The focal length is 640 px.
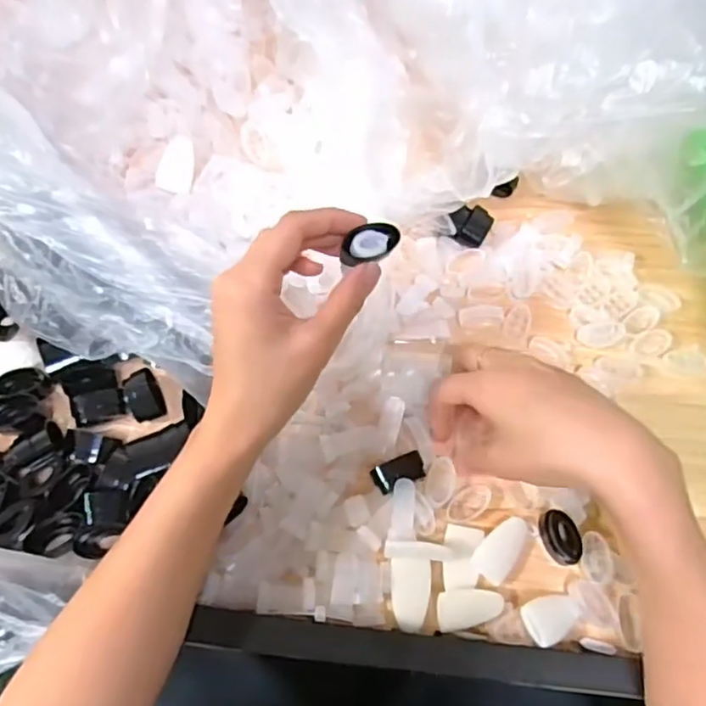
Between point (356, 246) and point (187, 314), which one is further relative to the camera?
point (187, 314)

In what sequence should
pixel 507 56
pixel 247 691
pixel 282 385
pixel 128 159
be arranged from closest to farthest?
pixel 282 385 < pixel 507 56 < pixel 247 691 < pixel 128 159

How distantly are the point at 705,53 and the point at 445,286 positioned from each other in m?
0.22

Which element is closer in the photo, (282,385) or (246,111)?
(282,385)

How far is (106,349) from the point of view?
38.4 centimetres

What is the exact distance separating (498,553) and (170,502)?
202 mm

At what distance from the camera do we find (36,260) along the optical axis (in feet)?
1.35

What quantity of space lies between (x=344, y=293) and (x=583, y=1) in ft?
0.81

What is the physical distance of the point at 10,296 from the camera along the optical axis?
15.54 inches

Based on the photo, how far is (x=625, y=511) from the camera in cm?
31.1

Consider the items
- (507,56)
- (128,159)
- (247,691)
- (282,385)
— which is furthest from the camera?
(128,159)

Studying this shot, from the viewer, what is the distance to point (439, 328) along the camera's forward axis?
0.46 meters

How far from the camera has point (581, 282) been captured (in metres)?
0.48

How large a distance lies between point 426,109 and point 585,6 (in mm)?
114

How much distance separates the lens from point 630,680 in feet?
1.17

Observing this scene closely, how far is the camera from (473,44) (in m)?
0.38

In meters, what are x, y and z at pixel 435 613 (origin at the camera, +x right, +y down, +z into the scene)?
(0.050, 0.157, 0.383)

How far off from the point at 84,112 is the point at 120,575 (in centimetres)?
31.5

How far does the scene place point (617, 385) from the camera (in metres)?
0.46

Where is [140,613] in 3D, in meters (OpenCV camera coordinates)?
(-0.104, 0.127, 0.311)

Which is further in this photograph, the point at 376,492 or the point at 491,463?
the point at 376,492

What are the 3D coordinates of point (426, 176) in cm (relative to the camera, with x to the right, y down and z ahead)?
(4.8, -11.6, 41.9)

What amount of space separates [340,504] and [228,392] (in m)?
0.12
